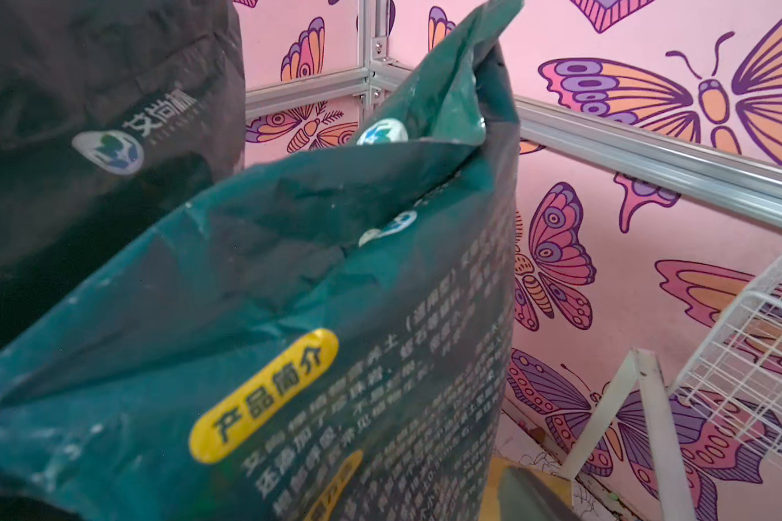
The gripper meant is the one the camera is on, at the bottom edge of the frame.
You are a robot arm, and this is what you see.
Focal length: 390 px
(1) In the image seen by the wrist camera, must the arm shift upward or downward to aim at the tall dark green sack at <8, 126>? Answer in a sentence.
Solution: It has to go up to point at the tall dark green sack at <8, 126>.
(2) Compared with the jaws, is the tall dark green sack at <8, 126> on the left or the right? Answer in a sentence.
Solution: Pretty sure it's left.
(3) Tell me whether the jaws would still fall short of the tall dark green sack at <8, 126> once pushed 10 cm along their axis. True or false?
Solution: false
